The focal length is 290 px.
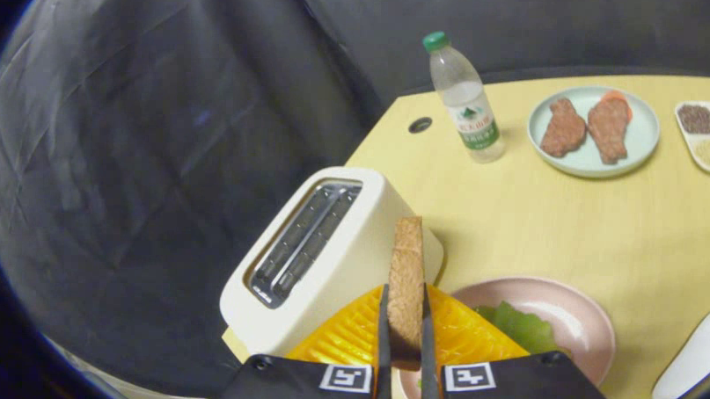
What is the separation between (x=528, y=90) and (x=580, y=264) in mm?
422

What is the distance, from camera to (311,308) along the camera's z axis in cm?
19.5

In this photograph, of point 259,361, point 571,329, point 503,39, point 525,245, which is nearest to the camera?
point 259,361

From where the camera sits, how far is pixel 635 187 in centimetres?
22.3

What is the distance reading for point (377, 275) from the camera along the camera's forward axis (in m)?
0.243

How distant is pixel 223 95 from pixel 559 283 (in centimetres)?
76.9

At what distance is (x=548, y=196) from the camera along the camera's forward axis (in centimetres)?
30.5

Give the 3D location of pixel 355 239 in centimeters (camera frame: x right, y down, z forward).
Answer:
(0.0, 3.6, 22.3)

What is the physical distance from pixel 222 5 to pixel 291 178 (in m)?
0.599

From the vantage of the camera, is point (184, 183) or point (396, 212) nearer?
point (396, 212)

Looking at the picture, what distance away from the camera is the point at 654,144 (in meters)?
0.204

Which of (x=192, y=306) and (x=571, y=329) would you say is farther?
(x=192, y=306)

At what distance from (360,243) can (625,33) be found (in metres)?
0.652

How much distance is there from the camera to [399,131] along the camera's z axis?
2.029 feet

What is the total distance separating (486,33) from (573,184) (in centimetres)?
46.9

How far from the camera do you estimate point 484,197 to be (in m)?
0.369

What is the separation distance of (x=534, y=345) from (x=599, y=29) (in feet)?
2.096

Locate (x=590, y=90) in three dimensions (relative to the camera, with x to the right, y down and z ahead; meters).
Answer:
(0.376, -0.199, 0.319)

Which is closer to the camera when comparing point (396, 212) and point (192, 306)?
point (396, 212)

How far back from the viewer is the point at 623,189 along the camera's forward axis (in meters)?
0.235

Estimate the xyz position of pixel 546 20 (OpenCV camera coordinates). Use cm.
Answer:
(37.9, -42.6, 38.3)

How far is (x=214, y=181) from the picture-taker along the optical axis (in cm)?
65.4

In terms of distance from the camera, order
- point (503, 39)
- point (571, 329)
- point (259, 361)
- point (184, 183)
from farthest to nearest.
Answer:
1. point (184, 183)
2. point (503, 39)
3. point (571, 329)
4. point (259, 361)
